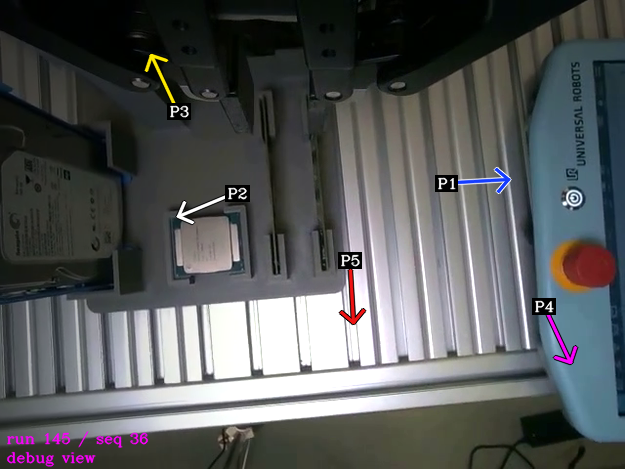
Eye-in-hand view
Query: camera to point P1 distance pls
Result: 32.2 cm
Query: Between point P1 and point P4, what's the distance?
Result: 14.8 cm
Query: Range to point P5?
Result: 31.7 cm
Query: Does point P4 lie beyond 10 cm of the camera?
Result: yes
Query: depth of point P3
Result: 9.8 cm
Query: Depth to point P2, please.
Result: 29.8 cm
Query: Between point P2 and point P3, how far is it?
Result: 21.3 cm
